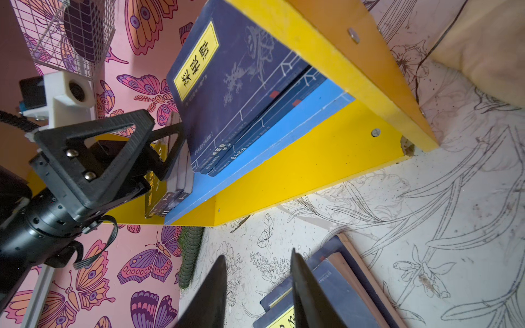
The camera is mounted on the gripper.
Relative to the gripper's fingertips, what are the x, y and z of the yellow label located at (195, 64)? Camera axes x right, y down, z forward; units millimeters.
(-66, -148, 108)
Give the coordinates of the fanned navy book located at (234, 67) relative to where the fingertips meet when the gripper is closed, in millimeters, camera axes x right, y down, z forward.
(-19, -124, 64)
